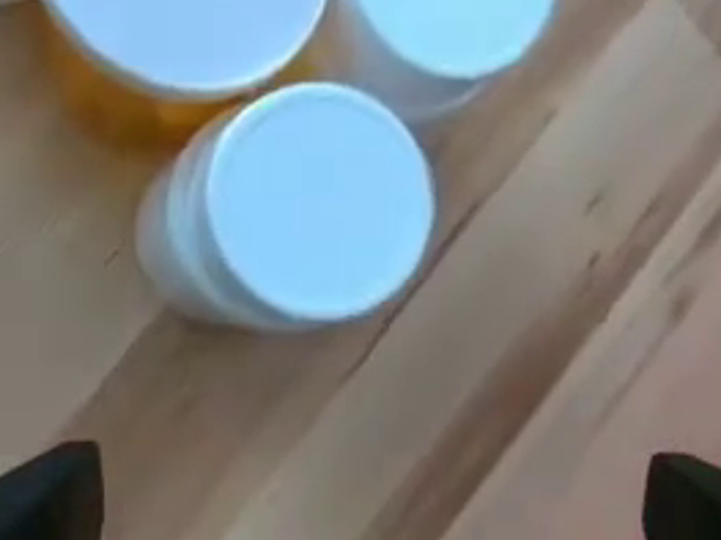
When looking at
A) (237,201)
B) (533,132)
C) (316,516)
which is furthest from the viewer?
(533,132)

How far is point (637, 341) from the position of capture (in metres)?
0.236

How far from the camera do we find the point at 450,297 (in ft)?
0.716

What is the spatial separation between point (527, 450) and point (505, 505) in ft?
0.049

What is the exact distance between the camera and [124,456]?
190 millimetres

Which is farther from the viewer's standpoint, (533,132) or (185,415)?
(533,132)

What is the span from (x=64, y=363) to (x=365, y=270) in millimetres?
84

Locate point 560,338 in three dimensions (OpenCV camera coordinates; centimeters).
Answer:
(5.0, 1.8, 22.8)

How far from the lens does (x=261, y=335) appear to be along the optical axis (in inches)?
7.94

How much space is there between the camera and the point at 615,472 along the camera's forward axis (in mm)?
233

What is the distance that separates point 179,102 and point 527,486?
136mm

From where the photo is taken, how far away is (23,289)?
0.604 ft

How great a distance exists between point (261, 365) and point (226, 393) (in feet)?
0.034

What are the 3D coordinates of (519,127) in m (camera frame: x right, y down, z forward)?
(0.039, -0.035, 0.226)

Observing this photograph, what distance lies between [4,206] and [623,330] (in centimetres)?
15.5

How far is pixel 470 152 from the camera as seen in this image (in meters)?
0.221

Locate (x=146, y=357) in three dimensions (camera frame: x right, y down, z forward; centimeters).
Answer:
(-4.7, 1.9, 19.3)

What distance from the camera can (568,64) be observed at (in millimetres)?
232

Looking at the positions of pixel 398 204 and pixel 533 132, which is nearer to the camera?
pixel 398 204

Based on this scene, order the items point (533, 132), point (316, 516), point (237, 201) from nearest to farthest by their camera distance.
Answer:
point (237, 201), point (316, 516), point (533, 132)

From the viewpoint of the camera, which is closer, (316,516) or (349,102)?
(349,102)

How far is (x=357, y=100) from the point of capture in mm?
137

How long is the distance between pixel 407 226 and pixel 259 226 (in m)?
0.023
